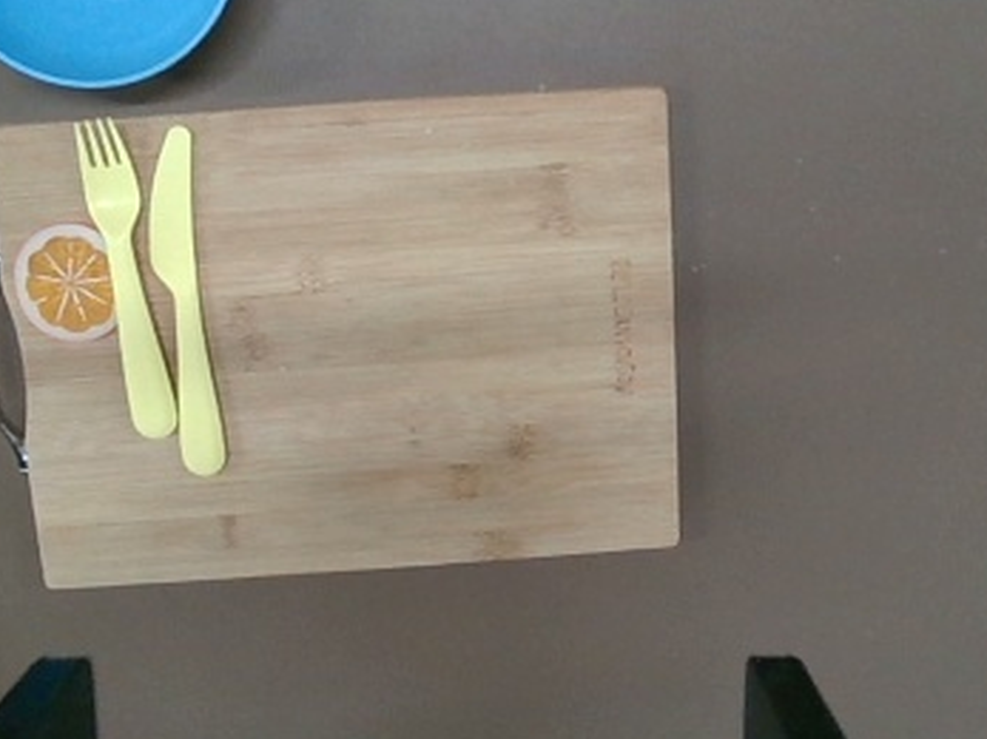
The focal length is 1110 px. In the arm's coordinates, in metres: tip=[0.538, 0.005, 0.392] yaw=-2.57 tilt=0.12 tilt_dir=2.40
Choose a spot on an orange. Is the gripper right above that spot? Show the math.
Orange: pixel (63, 274)
Going straight down, the gripper lands at: (446, 234)
Offset right in the picture ≈ -0.185 m
Offset up in the picture ≈ -0.013 m
Picture right, in the arm's axes = (cos(yaw), sin(yaw)) = (cos(-2.57), sin(-2.57)) = (-0.841, -0.541)
Picture up, in the arm's axes = (-sin(yaw), cos(yaw)) = (0.541, -0.841)
Move = offset right * picture right + offset up * picture up = -0.185 * (-0.841, -0.541) + (-0.013) * (0.541, -0.841) = (0.149, 0.111) m
New position = tip + move = (0.538, 0.005) + (0.149, 0.111) = (0.687, 0.116) m
Length of the move = sqrt(0.149^2 + 0.111^2) = 0.186 m
Lined up (within 0.02 m)? 0.186 >= 0.02, so no
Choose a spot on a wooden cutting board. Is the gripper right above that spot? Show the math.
Wooden cutting board: pixel (436, 279)
Going straight down, the gripper lands at: (446, 234)
Offset right in the picture ≈ -0.005 m
Offset up in the picture ≈ -0.022 m
Picture right, in the arm's axes = (cos(yaw), sin(yaw)) = (cos(-2.57), sin(-2.57)) = (-0.841, -0.541)
Picture up, in the arm's axes = (-sin(yaw), cos(yaw)) = (0.541, -0.841)
Move = offset right * picture right + offset up * picture up = -0.005 * (-0.841, -0.541) + (-0.022) * (0.541, -0.841) = (-0.008, 0.021) m
New position = tip + move = (0.538, 0.005) + (-0.008, 0.021) = (0.530, 0.026) m
Length of the move = sqrt((-0.008)^2 + 0.021^2) = 0.022 m
Lined up (within 0.02 m)? 0.022 >= 0.02, so no
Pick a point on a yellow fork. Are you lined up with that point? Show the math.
Yellow fork: pixel (115, 194)
Going straight down, the gripper lands at: (446, 234)
Offset right in the picture ≈ -0.157 m
Offset up in the picture ≈ 0.025 m
Picture right, in the arm's axes = (cos(yaw), sin(yaw)) = (cos(-2.57), sin(-2.57)) = (-0.841, -0.541)
Picture up, in the arm's axes = (-sin(yaw), cos(yaw)) = (0.541, -0.841)
Move = offset right * picture right + offset up * picture up = -0.157 * (-0.841, -0.541) + 0.025 * (0.541, -0.841) = (0.146, 0.064) m
New position = tip + move = (0.538, 0.005) + (0.146, 0.064) = (0.684, 0.069) m
Length of the move = sqrt(0.146^2 + 0.064^2) = 0.159 m
Lined up (within 0.02 m)? 0.159 >= 0.02, so no
